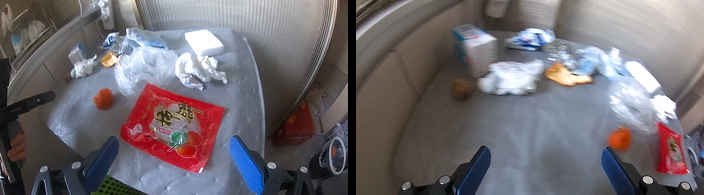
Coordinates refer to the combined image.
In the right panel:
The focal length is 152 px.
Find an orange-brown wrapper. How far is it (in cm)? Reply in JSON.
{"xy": [568, 74], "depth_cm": 27.1}
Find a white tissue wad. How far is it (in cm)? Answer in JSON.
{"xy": [512, 78], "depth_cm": 20.2}
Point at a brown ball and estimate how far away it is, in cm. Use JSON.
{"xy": [461, 89], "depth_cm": 18.8}
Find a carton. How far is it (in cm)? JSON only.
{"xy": [475, 51], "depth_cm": 19.6}
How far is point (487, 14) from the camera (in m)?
0.36
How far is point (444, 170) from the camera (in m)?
0.14
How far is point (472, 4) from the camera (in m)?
0.29
